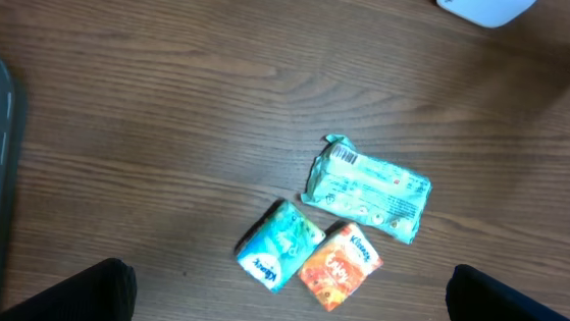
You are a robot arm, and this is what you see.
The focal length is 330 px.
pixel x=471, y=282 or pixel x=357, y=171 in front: pixel x=471, y=282
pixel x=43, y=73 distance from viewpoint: 306 millimeters
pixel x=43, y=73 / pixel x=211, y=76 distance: 153 millimeters
